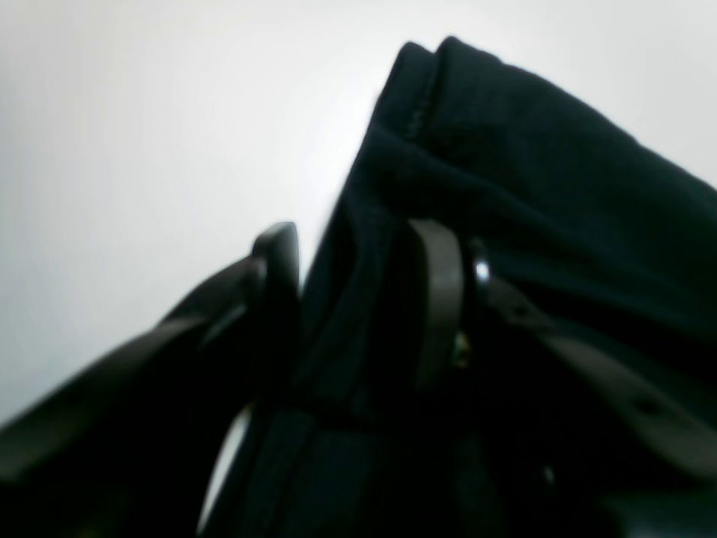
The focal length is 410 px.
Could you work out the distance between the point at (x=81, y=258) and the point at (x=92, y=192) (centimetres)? Straight line: 2.0 cm.
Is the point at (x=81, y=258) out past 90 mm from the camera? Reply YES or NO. YES
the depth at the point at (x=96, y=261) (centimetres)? The camera is 11.9 cm from the point at (x=96, y=261).
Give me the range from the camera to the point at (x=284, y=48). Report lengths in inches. It's roughly 5.5 in from the lens.
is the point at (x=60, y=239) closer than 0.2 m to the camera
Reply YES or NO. YES
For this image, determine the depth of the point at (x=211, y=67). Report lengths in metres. About 0.134 m.
